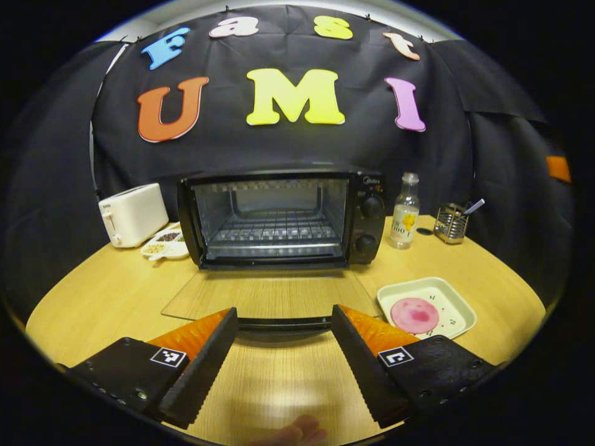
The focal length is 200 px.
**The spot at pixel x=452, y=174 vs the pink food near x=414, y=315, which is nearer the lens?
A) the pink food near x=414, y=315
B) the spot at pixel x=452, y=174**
A

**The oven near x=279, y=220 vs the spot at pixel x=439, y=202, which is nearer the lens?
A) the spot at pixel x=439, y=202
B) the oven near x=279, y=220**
B

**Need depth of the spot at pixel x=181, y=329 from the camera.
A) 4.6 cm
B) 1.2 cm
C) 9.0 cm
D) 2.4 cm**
C

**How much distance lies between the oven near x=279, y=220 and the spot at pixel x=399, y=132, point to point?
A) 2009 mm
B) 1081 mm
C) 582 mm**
C

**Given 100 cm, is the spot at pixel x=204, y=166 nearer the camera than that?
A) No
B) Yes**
B

